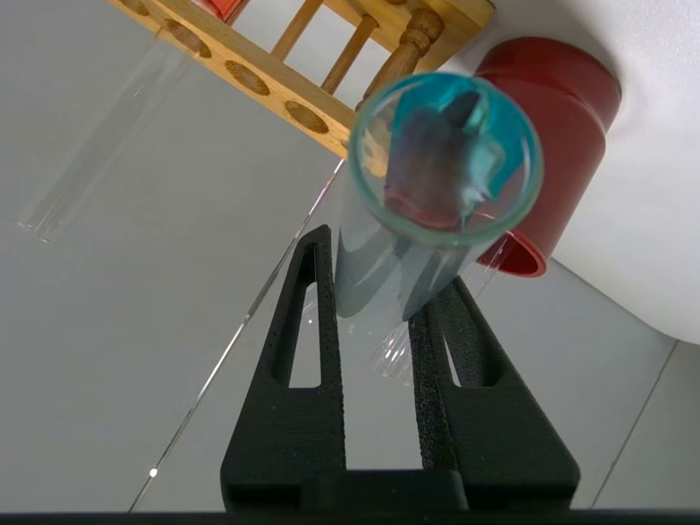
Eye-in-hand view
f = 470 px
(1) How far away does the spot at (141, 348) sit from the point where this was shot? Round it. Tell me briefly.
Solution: The distance between the lens and the spot at (141, 348) is 39 centimeters.
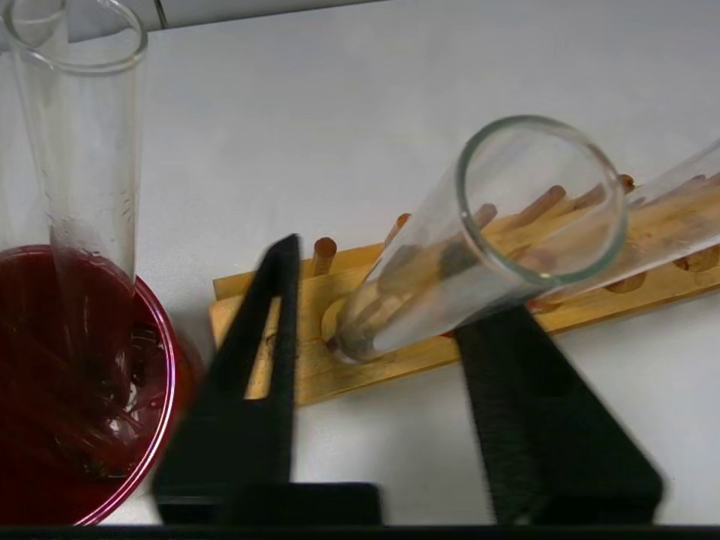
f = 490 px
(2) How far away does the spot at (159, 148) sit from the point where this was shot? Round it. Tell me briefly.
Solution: The distance between the lens and the spot at (159, 148) is 24 centimeters.
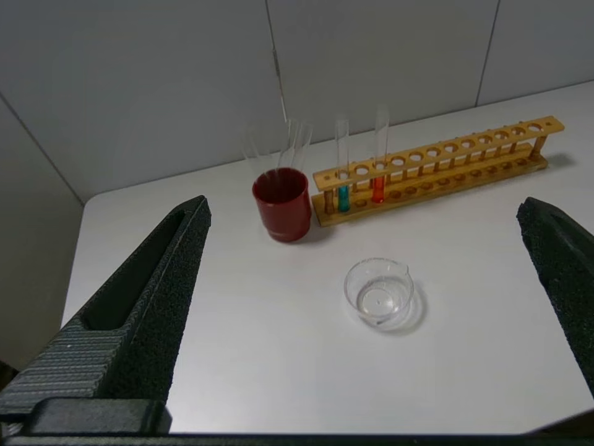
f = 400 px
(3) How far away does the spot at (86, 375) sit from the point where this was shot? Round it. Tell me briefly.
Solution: The distance between the lens and the spot at (86, 375) is 7 centimeters.
